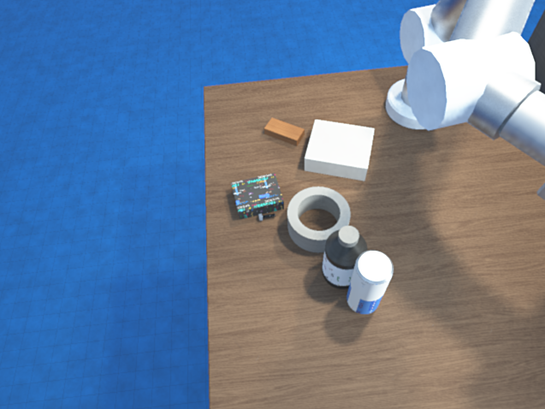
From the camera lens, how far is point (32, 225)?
5.794 feet

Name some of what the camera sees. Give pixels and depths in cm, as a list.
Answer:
- can (369,281): 60.1 cm
- bottle (342,256): 65.2 cm
- box (257,196): 81.2 cm

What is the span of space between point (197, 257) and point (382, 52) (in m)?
1.445

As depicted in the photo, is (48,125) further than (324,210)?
Yes

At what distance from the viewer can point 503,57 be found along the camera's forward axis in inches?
18.99

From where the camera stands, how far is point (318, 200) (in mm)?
801

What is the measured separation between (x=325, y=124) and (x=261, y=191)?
202mm

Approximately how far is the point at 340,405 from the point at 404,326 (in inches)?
6.35

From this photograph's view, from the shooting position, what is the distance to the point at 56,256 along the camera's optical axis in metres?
1.683

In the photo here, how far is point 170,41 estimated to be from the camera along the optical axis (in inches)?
93.72

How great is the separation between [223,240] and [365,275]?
0.294 metres

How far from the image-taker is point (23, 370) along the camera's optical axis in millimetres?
1453

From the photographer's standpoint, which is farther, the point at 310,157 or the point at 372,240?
the point at 310,157

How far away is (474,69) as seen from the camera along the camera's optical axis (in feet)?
1.568

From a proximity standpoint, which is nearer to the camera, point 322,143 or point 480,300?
point 480,300

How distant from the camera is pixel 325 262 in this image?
69.7 centimetres

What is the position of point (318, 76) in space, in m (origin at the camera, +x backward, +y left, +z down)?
(-1.025, -0.110, -0.304)

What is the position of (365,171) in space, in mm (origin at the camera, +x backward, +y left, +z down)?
(-828, -179, -63)
